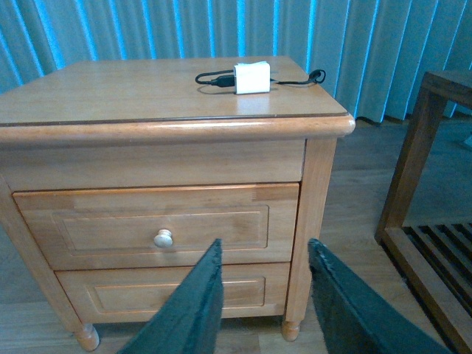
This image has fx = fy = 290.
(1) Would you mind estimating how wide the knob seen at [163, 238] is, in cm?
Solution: approximately 2.4cm
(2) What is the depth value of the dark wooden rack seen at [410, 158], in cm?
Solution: approximately 69.6cm
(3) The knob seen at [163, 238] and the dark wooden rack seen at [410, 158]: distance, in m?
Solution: approximately 0.610m
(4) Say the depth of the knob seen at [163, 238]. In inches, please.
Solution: approximately 15.4in
